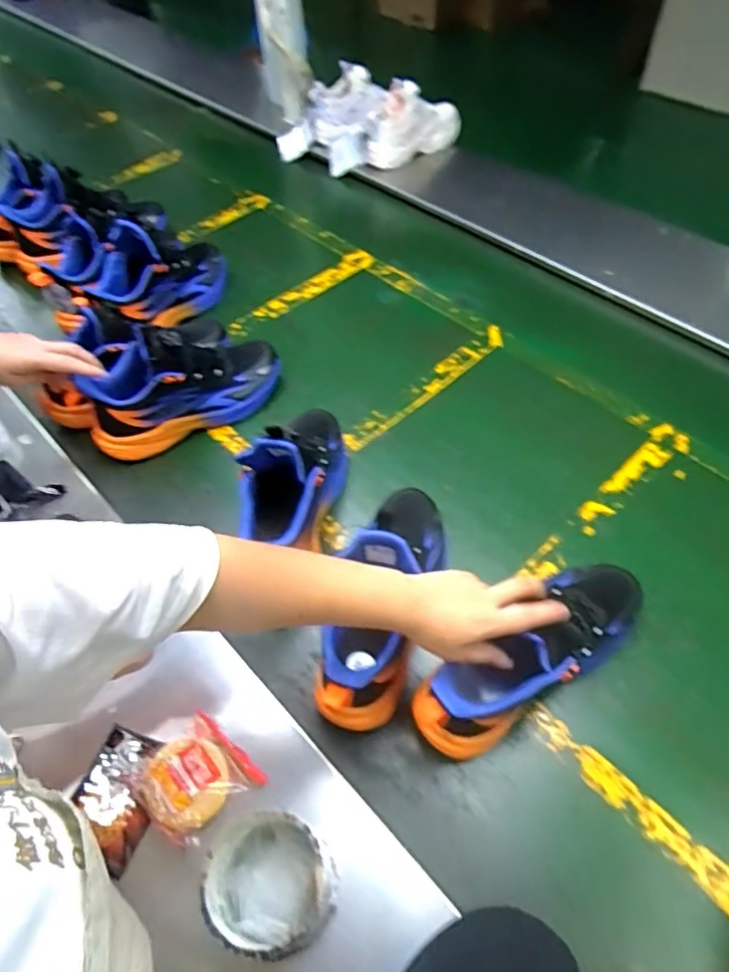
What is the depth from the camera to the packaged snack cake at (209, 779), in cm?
51.8
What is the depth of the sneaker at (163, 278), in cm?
89.6
